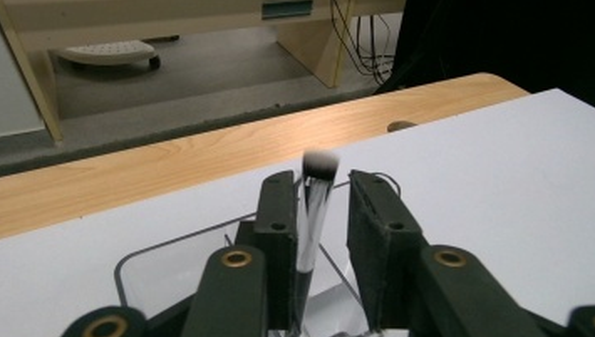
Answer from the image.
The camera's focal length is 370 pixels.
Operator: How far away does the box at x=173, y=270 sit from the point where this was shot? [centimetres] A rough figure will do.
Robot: roughly 14 centimetres
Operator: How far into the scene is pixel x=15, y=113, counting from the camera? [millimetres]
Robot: roughly 1128 millimetres
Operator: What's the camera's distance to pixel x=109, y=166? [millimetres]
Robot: roughly 338 millimetres
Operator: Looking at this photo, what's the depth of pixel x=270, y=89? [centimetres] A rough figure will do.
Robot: roughly 169 centimetres
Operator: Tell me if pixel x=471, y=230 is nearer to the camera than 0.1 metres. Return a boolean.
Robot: false
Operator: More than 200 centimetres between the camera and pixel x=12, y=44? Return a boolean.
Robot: false
